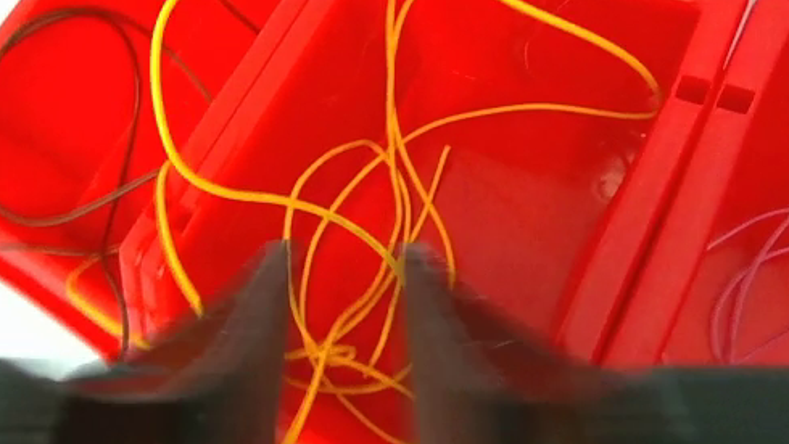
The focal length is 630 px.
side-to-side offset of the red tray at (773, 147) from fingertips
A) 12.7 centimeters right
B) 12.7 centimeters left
A
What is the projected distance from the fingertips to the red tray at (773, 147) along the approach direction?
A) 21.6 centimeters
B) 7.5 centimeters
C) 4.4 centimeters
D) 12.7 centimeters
C
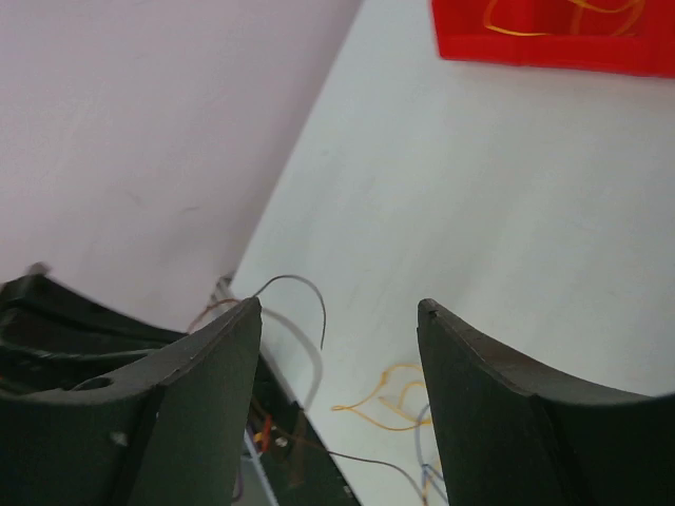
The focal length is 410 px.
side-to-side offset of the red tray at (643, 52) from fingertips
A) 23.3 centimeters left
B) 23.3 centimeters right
B
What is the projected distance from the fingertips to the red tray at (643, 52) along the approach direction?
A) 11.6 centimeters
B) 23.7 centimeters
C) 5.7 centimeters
B
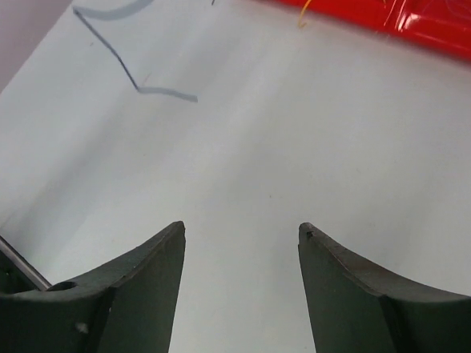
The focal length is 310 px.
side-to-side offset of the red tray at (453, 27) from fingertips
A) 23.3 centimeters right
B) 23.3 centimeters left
A
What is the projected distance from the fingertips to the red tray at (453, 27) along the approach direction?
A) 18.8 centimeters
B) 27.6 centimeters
B
